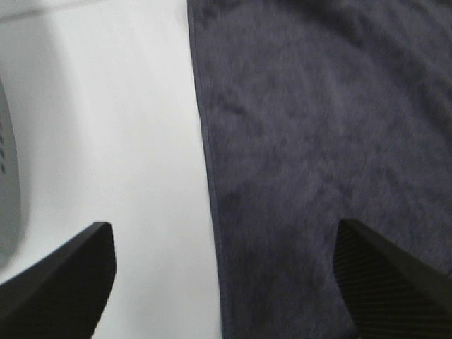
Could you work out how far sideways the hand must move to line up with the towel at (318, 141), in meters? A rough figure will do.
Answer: Right: 0.08m.
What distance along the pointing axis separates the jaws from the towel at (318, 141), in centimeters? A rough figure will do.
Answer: Approx. 17cm.
